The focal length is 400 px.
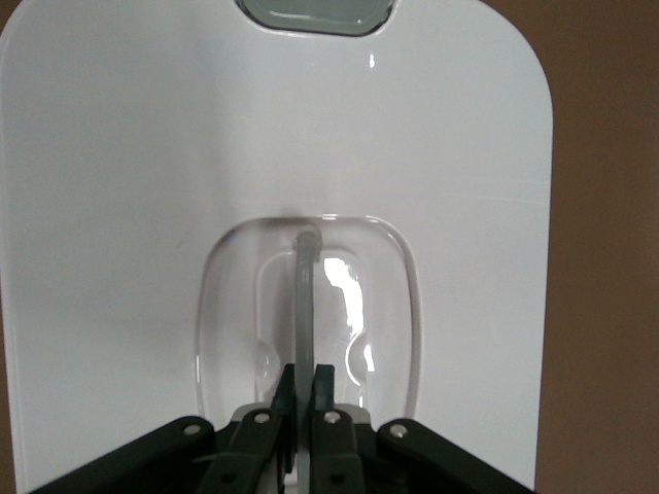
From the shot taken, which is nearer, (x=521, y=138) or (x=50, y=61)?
(x=50, y=61)

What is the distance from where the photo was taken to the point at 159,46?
15.5 cm

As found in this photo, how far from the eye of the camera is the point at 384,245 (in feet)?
0.61

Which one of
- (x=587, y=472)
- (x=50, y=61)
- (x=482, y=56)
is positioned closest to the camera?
(x=50, y=61)

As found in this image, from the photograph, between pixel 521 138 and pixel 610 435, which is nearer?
pixel 521 138

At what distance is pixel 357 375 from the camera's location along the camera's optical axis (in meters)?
0.19

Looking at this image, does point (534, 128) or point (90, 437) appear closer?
point (90, 437)

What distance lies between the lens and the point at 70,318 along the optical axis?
0.509ft

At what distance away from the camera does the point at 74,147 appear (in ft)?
0.49

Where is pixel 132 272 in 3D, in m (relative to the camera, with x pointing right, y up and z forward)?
(-0.081, -0.008, 0.160)

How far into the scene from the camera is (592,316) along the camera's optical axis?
1.357ft

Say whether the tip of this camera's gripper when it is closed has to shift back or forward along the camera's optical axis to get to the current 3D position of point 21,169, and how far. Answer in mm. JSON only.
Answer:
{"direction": "back", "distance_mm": 19}

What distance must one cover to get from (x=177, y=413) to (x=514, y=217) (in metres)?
0.18

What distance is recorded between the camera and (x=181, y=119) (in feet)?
0.53

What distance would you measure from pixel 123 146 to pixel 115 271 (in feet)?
0.16

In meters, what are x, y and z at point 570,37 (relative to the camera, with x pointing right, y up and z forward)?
(0.236, 0.212, 0.392)

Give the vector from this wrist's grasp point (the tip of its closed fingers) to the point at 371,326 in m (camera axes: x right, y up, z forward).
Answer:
(0.028, 0.027, 0.022)

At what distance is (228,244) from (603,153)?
0.41 meters

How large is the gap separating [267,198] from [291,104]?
41 millimetres

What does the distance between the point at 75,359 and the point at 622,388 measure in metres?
0.51

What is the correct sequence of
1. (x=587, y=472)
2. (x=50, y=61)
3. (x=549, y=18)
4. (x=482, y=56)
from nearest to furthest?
(x=50, y=61), (x=482, y=56), (x=549, y=18), (x=587, y=472)

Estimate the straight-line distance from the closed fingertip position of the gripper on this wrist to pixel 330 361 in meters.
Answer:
0.02

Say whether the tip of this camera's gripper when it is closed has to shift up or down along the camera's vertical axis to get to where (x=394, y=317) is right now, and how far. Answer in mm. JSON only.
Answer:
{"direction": "up", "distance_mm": 31}

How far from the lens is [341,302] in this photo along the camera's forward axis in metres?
0.18

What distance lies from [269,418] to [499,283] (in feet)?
0.44

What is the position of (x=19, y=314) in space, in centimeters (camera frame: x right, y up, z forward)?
(-11.9, -2.4, 15.0)

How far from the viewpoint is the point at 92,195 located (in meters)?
0.15
